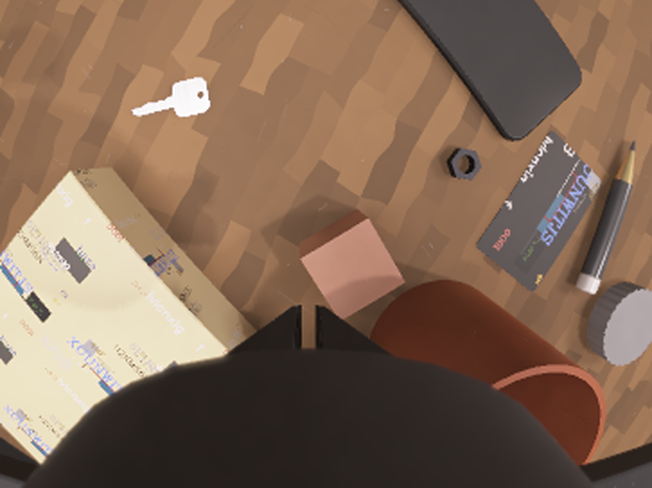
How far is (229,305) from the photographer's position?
0.228 m

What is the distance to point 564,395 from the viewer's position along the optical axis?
0.559 feet

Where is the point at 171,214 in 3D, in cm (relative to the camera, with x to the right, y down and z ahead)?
(-8.3, -1.5, 22.1)

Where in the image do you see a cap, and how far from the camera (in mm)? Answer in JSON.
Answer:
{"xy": [624, 323], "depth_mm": 238}

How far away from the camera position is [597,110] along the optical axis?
0.746 ft

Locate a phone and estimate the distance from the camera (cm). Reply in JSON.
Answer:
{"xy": [471, 9], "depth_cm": 20.2}

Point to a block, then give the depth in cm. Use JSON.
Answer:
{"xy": [349, 264], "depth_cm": 19.7}

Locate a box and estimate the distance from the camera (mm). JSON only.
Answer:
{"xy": [83, 311], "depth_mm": 179}

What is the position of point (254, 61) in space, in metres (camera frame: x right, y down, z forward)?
(-0.038, -0.095, 0.208)

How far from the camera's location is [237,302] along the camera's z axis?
23.4cm

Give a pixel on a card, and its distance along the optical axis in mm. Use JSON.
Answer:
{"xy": [541, 212], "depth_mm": 236}

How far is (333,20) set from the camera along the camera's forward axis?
0.207m

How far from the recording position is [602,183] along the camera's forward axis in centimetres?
23.7

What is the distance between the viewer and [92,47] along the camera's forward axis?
19.8cm

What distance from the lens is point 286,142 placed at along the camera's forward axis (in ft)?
0.717

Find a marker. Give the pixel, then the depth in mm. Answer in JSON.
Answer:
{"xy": [607, 226], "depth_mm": 230}
